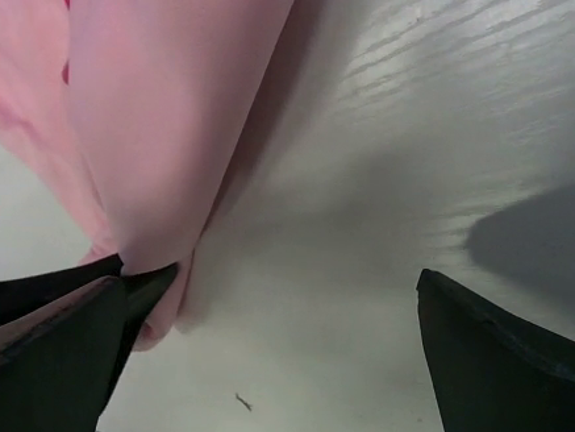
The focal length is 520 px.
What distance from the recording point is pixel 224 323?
26.8cm

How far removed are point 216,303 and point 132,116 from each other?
4.51 inches

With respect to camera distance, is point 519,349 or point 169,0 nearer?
point 519,349

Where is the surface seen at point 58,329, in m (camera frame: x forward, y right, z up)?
(0.106, -0.047, -0.023)

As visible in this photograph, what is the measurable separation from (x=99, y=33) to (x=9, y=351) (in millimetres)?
124

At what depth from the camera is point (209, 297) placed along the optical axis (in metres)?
0.268

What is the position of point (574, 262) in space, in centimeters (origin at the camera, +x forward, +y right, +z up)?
(13.6, 7.6, -1.2)

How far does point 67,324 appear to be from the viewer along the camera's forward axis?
110mm

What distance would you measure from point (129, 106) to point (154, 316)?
0.117 metres

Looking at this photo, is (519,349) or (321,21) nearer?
(519,349)

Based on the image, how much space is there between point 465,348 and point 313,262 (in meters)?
0.099

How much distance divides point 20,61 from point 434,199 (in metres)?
0.237

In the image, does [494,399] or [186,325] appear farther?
[186,325]

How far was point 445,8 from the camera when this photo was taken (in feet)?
0.438

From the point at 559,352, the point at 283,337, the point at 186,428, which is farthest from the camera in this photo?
the point at 186,428

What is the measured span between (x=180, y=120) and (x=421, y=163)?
0.080m

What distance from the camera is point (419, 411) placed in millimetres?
198

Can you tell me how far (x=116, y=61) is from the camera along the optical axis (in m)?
0.177

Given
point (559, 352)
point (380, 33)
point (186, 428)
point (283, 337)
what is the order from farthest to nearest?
1. point (186, 428)
2. point (283, 337)
3. point (380, 33)
4. point (559, 352)

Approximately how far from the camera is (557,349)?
0.289ft

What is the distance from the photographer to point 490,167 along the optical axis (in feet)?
0.466

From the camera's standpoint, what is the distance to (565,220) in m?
0.134

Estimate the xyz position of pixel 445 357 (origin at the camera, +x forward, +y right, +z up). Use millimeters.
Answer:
(124, 38, -34)
